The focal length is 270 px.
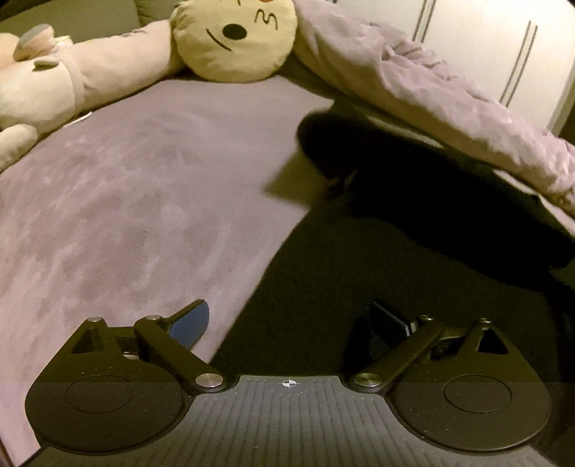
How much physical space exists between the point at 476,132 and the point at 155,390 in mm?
598

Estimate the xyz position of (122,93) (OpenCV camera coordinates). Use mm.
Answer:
(-284, -246, 345)

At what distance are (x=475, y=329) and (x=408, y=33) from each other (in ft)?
7.327

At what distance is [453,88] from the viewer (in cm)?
44.8

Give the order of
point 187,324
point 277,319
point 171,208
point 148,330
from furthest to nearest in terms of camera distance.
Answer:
point 171,208 > point 277,319 > point 187,324 > point 148,330

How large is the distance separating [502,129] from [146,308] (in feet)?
2.169

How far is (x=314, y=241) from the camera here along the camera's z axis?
176mm

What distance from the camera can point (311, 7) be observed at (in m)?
0.452

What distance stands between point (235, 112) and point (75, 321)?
0.352 m

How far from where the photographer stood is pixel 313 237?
6.99 inches

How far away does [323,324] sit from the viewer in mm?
140

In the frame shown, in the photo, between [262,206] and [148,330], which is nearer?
[148,330]

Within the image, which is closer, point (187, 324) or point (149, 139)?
point (187, 324)

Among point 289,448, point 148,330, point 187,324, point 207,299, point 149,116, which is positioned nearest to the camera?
point 289,448

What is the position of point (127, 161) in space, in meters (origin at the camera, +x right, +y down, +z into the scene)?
(-0.170, -0.080, 0.239)

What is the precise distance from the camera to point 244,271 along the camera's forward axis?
18.2 cm

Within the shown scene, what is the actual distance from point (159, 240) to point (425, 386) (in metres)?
0.186

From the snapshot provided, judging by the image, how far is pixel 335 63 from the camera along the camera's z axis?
1.484ft

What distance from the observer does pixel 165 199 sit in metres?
0.213

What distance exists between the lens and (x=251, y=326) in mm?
136

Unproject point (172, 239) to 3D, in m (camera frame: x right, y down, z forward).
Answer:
(-0.086, 0.001, 0.187)

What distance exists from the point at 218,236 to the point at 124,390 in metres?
0.154

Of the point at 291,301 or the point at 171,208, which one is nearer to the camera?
the point at 291,301
